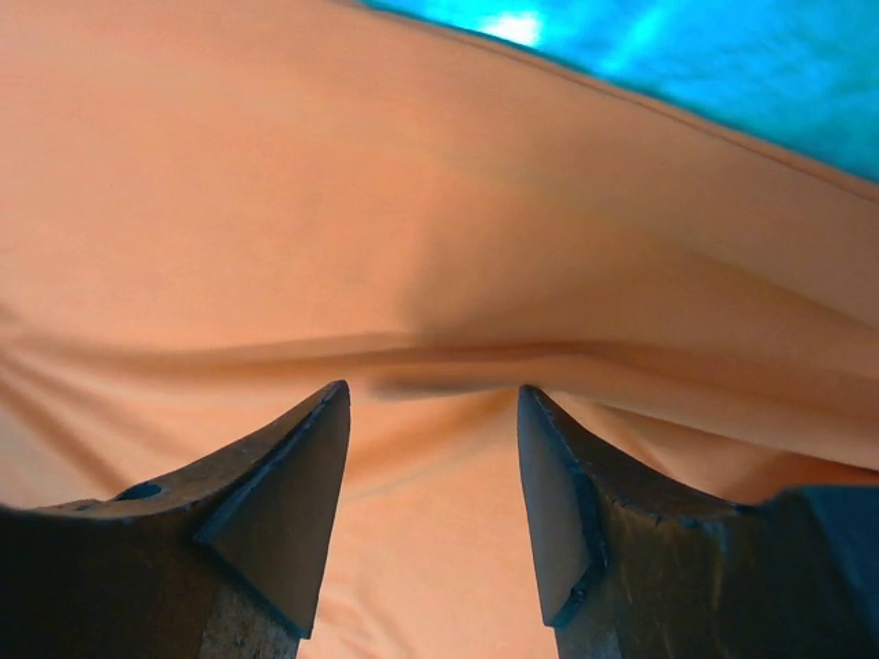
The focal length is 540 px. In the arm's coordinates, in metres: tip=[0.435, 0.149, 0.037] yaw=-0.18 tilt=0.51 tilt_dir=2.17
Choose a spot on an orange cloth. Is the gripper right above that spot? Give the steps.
Orange cloth: pixel (267, 199)
Spot straight below the gripper: (457, 357)
Offset right in the image: about -0.063 m
Offset up in the image: about 0.042 m
Image right, in the arm's axes = (cos(yaw), sin(yaw)) = (cos(-0.18), sin(-0.18)) = (0.984, -0.179)
Image up, in the arm's axes = (-sin(yaw), cos(yaw)) = (0.179, 0.984)
Move = offset right * image right + offset up * image up = -0.063 * (0.984, -0.179) + 0.042 * (0.179, 0.984) = (-0.054, 0.053) m
Target = tip + move = (0.435, 0.149) + (-0.054, 0.053) = (0.381, 0.202) m
Distance to move = sqrt((-0.054)^2 + 0.053^2) = 0.076 m
Lined up (within 0.02 m)? 0.076 >= 0.02, so no
